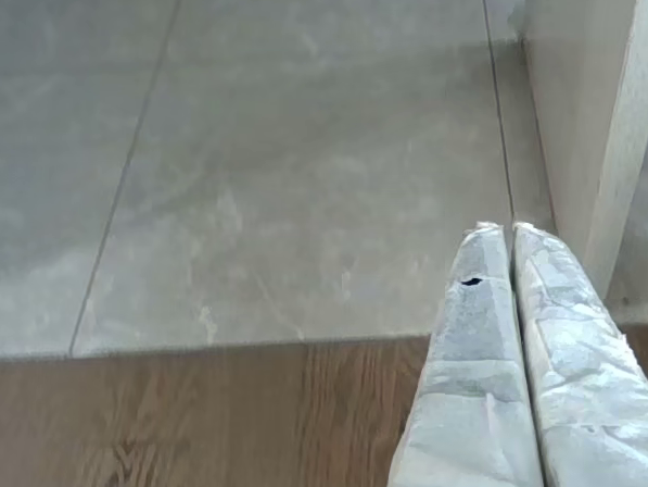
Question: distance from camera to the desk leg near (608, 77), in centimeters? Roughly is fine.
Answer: 66 cm

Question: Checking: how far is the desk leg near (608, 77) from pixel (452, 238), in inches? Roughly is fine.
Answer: 16 in

